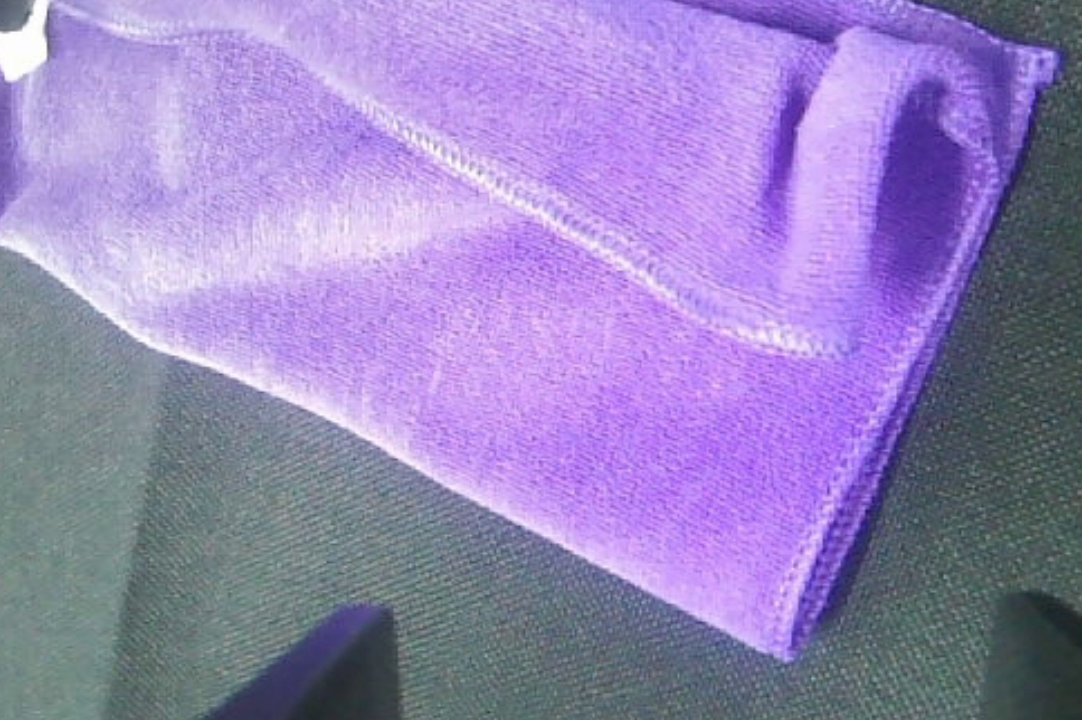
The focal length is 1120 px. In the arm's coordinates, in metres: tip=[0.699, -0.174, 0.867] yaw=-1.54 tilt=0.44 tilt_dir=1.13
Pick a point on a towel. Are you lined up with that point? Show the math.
Towel: at (591, 197)
Going straight down, the gripper lands at: (889, 464)
Offset right in the image ~ -0.058 m
Offset up in the image ~ 0.052 m
Image right, in the arm's axes = (cos(yaw), sin(yaw)) = (cos(-1.54), sin(-1.54)) = (0.031, -1.000)
Image up, in the arm's axes = (-sin(yaw), cos(yaw)) = (1.000, 0.031)
Move = offset right * image right + offset up * image up = -0.058 * (0.031, -1.000) + 0.052 * (1.000, 0.031) = (0.050, 0.060) m
Target = tip + move = (0.699, -0.174) + (0.050, 0.060) = (0.749, -0.114) m
Length of the move = sqrt(0.050**2 + 0.060**2) = 0.078 m
Lined up (within 0.02 m)? 0.078 >= 0.02, so no
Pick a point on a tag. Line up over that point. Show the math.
Tag: at (21, 50)
Going straight down, the gripper lands at: (889, 464)
Offset right in the image ~ -0.213 m
Offset up in the image ~ 0.086 m
Image right, in the arm's axes = (cos(yaw), sin(yaw)) = (cos(-1.54), sin(-1.54)) = (0.031, -1.000)
Image up, in the arm's axes = (-sin(yaw), cos(yaw)) = (1.000, 0.031)
Move = offset right * image right + offset up * image up = -0.213 * (0.031, -1.000) + 0.086 * (1.000, 0.031) = (0.079, 0.216) m
Target = tip + move = (0.699, -0.174) + (0.079, 0.216) = (0.778, 0.042) m
Length of the move = sqrt(0.079**2 + 0.216**2) = 0.230 m
Already lined up (within 0.02 m)? 0.230 >= 0.02, so no
